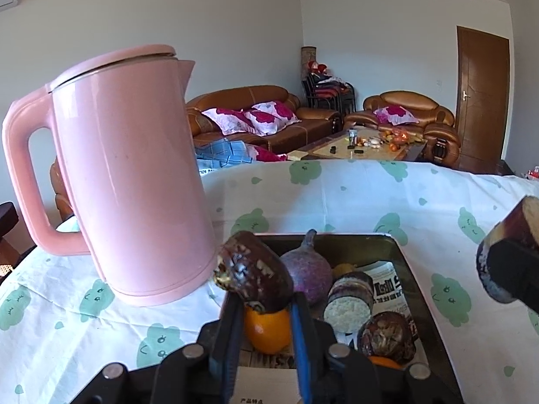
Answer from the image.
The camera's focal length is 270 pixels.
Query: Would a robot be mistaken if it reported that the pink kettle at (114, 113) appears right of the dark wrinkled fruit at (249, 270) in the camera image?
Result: yes
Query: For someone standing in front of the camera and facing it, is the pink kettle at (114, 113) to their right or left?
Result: right
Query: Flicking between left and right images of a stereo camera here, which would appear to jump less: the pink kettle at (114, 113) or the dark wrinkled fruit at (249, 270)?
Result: the pink kettle
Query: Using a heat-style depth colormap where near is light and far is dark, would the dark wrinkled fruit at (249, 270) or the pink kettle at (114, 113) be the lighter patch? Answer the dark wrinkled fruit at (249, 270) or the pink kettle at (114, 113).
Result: the dark wrinkled fruit
